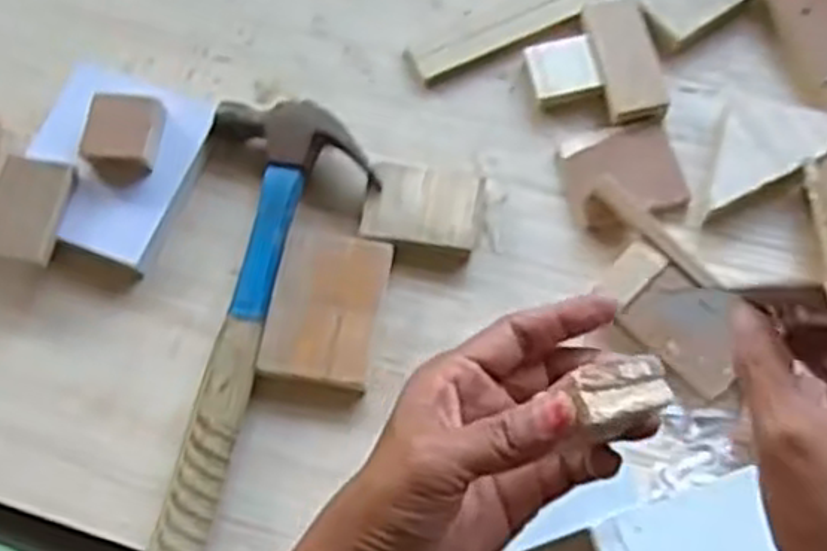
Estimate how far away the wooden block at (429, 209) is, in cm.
56.9
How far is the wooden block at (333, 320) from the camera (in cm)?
54.7
